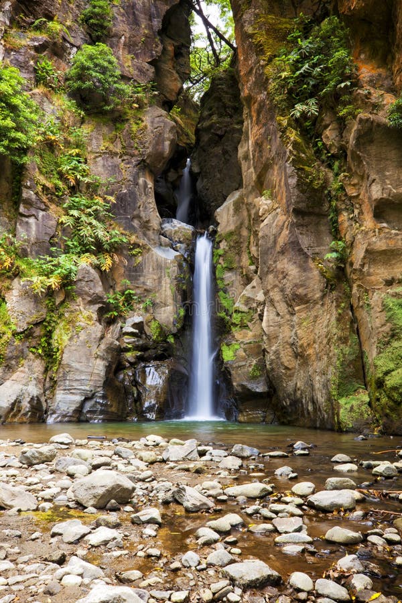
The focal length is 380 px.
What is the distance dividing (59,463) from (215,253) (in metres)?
12.7

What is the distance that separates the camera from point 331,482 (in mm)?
3988

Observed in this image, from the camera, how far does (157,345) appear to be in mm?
14758

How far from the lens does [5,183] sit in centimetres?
1351

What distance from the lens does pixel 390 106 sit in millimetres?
8844

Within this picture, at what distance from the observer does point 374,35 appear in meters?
9.98

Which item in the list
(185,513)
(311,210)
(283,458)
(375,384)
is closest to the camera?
(185,513)

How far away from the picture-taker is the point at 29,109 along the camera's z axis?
14.2m

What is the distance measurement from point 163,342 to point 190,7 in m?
20.0

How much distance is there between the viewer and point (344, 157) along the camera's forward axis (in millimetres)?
10383

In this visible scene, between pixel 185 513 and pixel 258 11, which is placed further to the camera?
pixel 258 11

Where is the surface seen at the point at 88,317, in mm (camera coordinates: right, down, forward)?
(-3832, 534, 13039)

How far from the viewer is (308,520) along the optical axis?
3232mm

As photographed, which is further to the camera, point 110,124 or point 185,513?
point 110,124

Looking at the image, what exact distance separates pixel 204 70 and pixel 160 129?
11068 mm

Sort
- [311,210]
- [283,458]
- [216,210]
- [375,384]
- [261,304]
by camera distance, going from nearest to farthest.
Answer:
[283,458] < [375,384] < [311,210] < [261,304] < [216,210]

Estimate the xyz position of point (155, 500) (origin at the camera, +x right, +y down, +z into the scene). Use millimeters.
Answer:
(-443, 1946, 3764)

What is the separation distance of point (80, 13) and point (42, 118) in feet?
22.6

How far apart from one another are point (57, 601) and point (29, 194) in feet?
44.7

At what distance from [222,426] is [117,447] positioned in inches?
199

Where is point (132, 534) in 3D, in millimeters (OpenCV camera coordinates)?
(-524, 1793, 2959)

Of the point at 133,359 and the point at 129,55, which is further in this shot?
the point at 129,55

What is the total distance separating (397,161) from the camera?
884 centimetres
